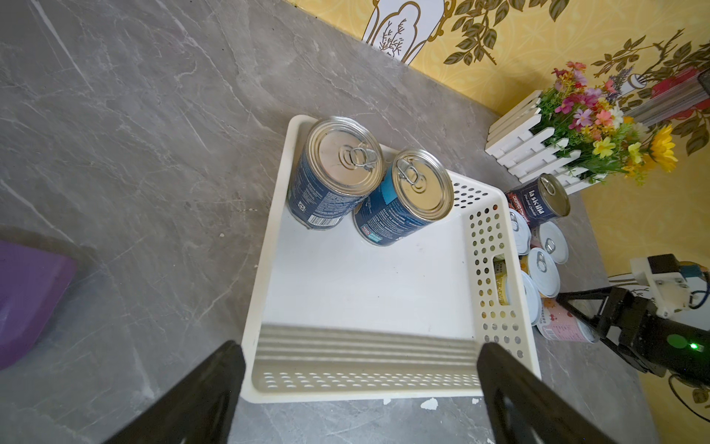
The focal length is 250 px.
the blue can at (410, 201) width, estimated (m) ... 0.07
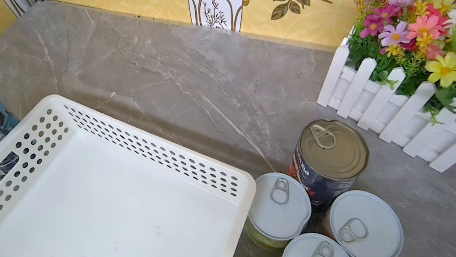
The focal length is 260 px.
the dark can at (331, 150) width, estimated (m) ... 0.08
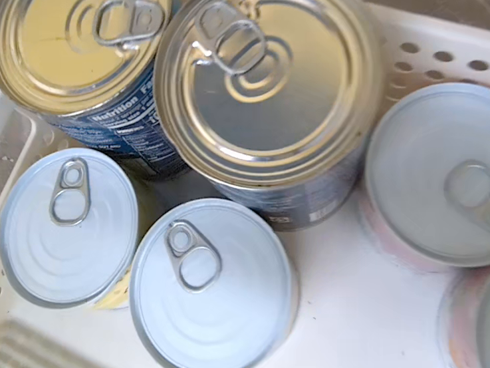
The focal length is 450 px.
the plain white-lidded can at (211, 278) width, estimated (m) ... 0.07
